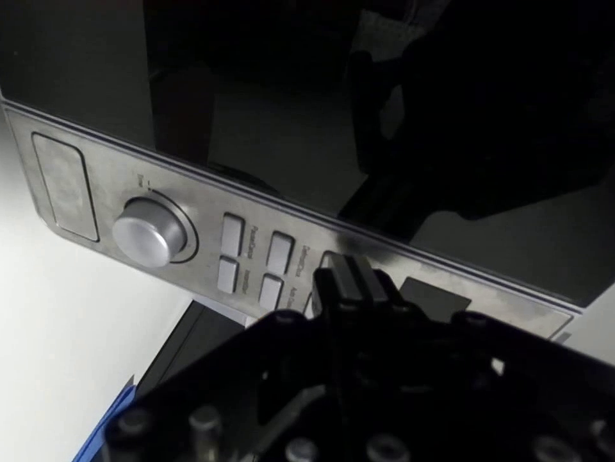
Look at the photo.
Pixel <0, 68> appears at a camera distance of 0.174 m.
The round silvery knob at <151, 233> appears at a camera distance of 0.194 m.
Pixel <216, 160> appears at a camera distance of 0.171 m.
